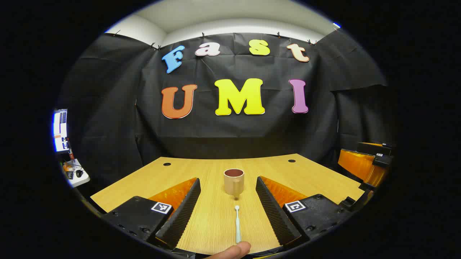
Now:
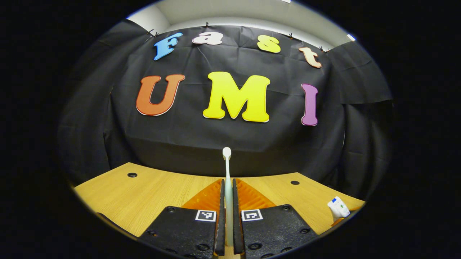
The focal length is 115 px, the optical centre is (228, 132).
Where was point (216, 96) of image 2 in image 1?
[223, 99]
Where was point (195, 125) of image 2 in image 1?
[210, 121]
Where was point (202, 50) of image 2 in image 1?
[205, 62]
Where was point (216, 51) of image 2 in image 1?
[217, 61]
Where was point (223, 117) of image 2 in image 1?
[230, 113]
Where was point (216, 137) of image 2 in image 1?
[227, 128]
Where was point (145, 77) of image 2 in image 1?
[164, 89]
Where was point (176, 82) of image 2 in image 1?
[191, 90]
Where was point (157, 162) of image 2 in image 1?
[184, 152]
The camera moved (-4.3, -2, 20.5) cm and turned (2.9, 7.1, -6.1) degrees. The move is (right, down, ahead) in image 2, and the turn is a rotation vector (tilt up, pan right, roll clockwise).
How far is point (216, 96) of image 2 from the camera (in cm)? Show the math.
Match in image 1: (223, 99)
Lens distortion: too large to triangulate
Estimated depth ≈ 55.2 cm
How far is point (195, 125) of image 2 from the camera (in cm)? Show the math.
Match in image 1: (210, 121)
Lens distortion: small
Without the rotation = (210, 121) rotated by (-2.9, -7.1, 6.1) degrees = (196, 124)
Parallax in x = 196 - 195 = 1 px, too small to triangulate
Estimated depth ≈ 53.0 cm
